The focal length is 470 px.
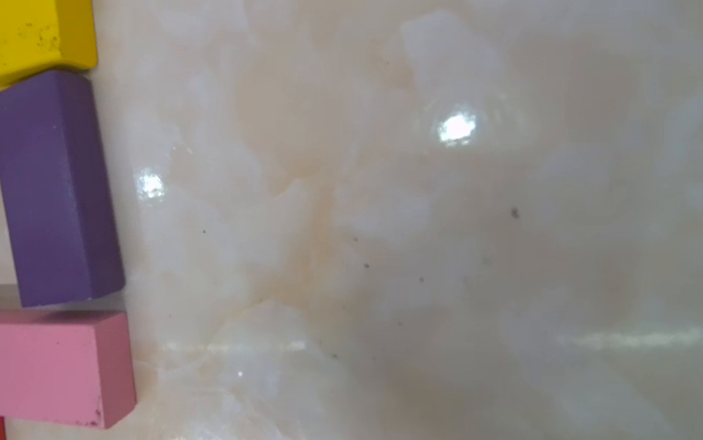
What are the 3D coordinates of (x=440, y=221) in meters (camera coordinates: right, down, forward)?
(0.019, 0.000, 0.117)

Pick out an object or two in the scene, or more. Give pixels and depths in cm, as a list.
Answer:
- pink block (43,365): 12.2 cm
- purple block (53,188): 11.6 cm

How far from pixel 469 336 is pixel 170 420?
0.088 metres

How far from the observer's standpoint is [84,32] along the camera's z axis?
0.123 metres

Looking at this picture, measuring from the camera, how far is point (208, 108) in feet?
0.407

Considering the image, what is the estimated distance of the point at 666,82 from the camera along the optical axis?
0.358 feet

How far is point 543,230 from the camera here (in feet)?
0.373

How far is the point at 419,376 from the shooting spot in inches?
4.70

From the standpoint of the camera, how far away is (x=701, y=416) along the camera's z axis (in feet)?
0.365

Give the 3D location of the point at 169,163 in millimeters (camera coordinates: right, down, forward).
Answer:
(-53, -15, 127)

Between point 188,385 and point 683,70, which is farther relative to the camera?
point 188,385

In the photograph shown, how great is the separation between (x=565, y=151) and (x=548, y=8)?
0.028 meters

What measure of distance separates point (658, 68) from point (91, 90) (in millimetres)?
137

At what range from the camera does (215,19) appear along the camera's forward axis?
0.403ft

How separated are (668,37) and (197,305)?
119 mm

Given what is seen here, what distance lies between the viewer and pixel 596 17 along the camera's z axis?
0.363ft
